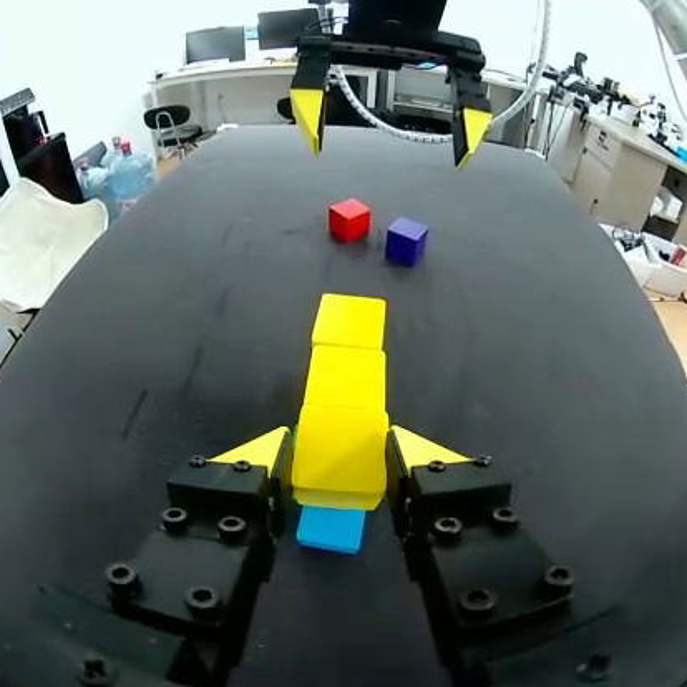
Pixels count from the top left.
The yellow cube at (349,321) reaches the purple cube at (405,246) after moving, by the camera's directions, 2.3 in to the right, 2.3 in up and 6.4 in forward.
Pushing the red cube at (349,216) to the bright blue cube at (327,528) moves it, in depth from the camera, closer
Vertical direction of the bright blue cube at (327,528) from the purple cube at (405,246) in the frame: down
Vertical direction in the photo, the red cube at (349,216) to the yellow cube at (349,321): down.
